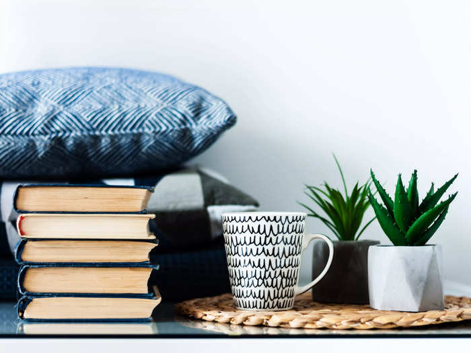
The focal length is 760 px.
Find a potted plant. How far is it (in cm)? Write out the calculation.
Pixel: (345, 244)
Edge pixels: (334, 155), (344, 302)
Size in the image = √((344 − 334)² + (302 − 155)²) = 147 px
Physical size ≈ 18.1 cm
Depth = focal length × physical size ÷ size in the image = 760 × 18.1 ÷ 147 = 93.6 cm
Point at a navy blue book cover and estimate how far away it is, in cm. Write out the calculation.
Pixel: (107, 264)
Edge pixels: (14, 253), (158, 244)
Size in the image = √((158 − 14)² + (253 − 244)²) = 144 px
Physical size ≈ 15.3 cm
Depth = focal length × physical size ÷ size in the image = 760 × 15.3 ÷ 144 = 80.8 cm
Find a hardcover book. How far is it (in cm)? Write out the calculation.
Pixel: (89, 308)
Edge pixels: (17, 309), (160, 301)
Size in the image = √((160 − 17)² + (309 − 301)²) = 143 px
Physical size ≈ 15.2 cm
Depth = focal length × physical size ÷ size in the image = 760 × 15.2 ÷ 143 = 80.8 cm
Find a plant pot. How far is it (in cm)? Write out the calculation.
Pixel: (405, 278)
Edge pixels: (369, 272), (442, 284)
Size in the image = √((442 − 369)² + (284 − 272)²) = 74 px
Physical size ≈ 8.0 cm
Depth = focal length × physical size ÷ size in the image = 760 × 8.0 ÷ 74 = 82.2 cm
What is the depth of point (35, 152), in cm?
97.2
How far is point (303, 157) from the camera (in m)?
1.252
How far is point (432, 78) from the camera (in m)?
1.240
